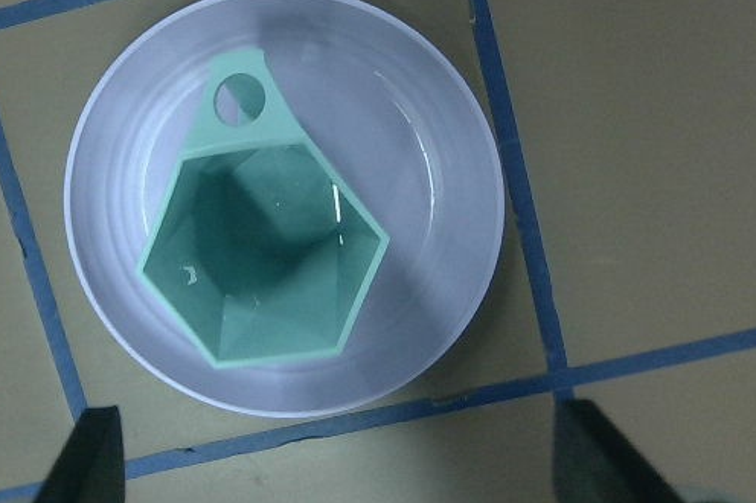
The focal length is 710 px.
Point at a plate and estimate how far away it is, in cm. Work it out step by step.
Pixel: (390, 113)
Endpoints: (64, 201), (503, 201)
Apparent size = 503 − 64 = 439 px
True size ≈ 20.0 cm
Depth = focal length × true size / apparent size = 710 × 20.0 / 439 = 32.3 cm
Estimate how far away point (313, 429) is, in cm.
36.1
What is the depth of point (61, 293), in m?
0.360
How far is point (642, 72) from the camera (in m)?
0.327
